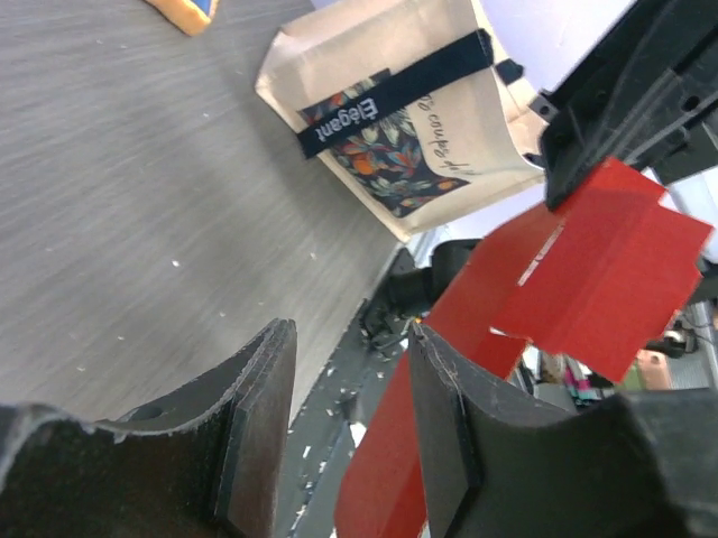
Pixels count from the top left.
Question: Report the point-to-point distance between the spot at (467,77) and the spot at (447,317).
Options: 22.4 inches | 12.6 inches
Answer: 12.6 inches

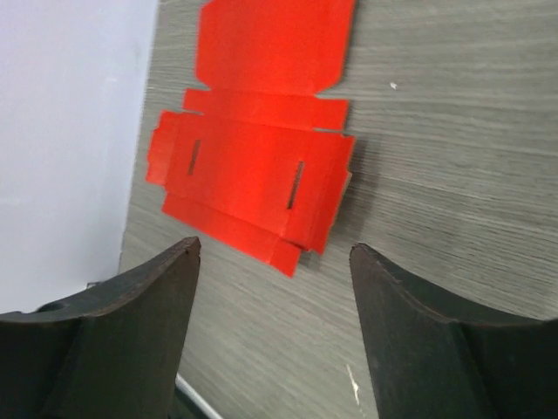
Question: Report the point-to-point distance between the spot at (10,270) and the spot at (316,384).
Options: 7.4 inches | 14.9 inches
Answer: 14.9 inches

